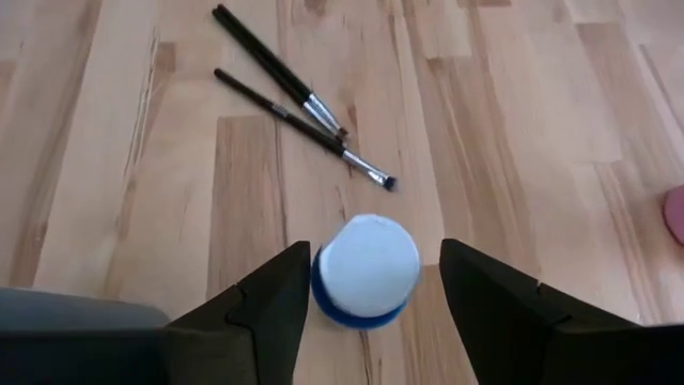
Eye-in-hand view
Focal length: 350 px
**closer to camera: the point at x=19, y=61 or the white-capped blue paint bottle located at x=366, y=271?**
For the point at x=19, y=61 versus the white-capped blue paint bottle located at x=366, y=271, closer to the camera is the white-capped blue paint bottle located at x=366, y=271.

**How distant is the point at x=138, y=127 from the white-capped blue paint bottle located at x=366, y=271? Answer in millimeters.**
Straight-line distance, the white-capped blue paint bottle located at x=366, y=271 to the point at x=138, y=127: 195 millimeters.

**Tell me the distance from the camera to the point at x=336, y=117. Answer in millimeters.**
The range from the camera to the point at x=336, y=117 is 224 millimeters.

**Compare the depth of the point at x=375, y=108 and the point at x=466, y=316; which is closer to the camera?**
For the point at x=375, y=108 versus the point at x=466, y=316, closer to the camera is the point at x=466, y=316.

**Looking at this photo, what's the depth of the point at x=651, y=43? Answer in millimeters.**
The depth of the point at x=651, y=43 is 263 millimeters.

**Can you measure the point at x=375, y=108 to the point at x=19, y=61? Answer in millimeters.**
From the point at x=375, y=108 to the point at x=19, y=61 it is 239 millimeters.

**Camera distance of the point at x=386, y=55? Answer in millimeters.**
The range from the camera to the point at x=386, y=55 is 245 millimeters.

